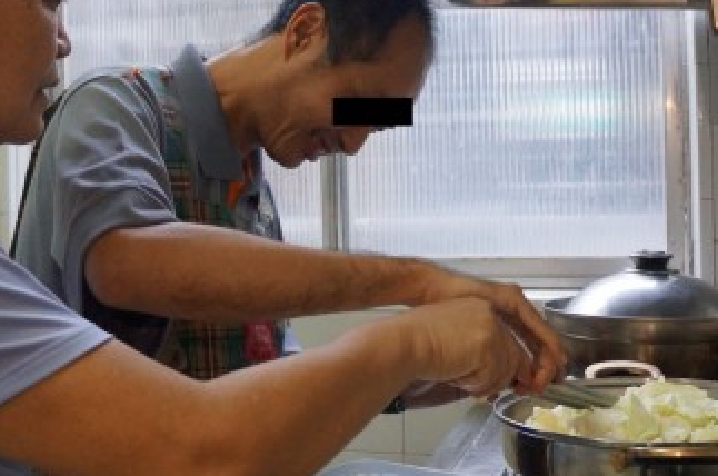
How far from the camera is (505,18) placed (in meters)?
1.73

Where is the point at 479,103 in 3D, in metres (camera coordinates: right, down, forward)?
(0.22, -0.25, 1.76)

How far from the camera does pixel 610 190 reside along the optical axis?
5.64 ft

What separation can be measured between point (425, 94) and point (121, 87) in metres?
0.88

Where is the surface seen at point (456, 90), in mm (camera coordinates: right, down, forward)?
(182, -274, 1768)

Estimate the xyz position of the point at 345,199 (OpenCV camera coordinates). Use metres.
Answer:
(-0.03, -0.08, 1.85)

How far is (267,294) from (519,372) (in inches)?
9.3

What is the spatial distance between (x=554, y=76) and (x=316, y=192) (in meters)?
0.50

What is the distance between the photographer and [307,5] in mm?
1087

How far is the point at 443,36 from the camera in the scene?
5.74 ft

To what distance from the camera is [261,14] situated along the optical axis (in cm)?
186

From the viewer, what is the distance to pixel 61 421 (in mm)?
526

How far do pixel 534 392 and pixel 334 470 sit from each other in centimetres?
20

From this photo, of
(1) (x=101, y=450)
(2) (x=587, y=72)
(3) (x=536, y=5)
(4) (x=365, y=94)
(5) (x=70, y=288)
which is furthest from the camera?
(2) (x=587, y=72)

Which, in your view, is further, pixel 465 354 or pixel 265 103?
pixel 265 103

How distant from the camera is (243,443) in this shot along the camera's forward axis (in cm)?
57

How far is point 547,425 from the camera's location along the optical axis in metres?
0.94

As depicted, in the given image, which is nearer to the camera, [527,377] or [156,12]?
[527,377]

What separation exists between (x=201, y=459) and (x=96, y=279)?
378 mm

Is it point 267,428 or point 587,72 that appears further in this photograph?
point 587,72

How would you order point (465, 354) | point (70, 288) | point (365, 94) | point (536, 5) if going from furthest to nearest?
1. point (536, 5)
2. point (365, 94)
3. point (70, 288)
4. point (465, 354)

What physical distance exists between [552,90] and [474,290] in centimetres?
93

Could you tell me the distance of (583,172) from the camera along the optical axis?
1.73 metres
